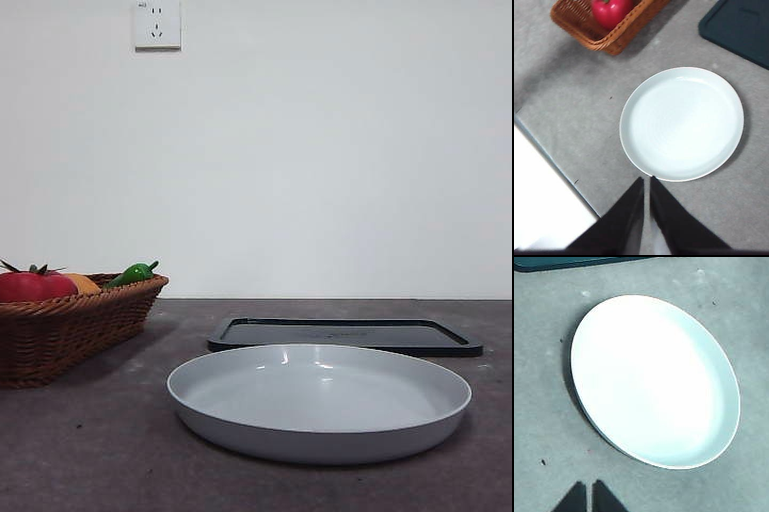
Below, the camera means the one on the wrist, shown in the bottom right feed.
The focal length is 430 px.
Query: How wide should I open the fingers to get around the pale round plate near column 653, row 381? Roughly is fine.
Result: Approximately 19 cm.
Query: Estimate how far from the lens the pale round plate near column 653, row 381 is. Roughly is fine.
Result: Approximately 44 cm.
